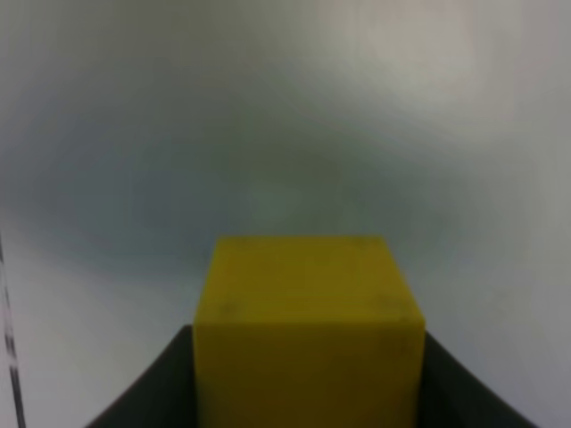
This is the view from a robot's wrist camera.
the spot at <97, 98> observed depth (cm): 18.6
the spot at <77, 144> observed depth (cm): 19.3
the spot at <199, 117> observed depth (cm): 18.7
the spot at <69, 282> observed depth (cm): 21.7
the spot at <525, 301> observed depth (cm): 21.3
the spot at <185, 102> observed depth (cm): 18.6
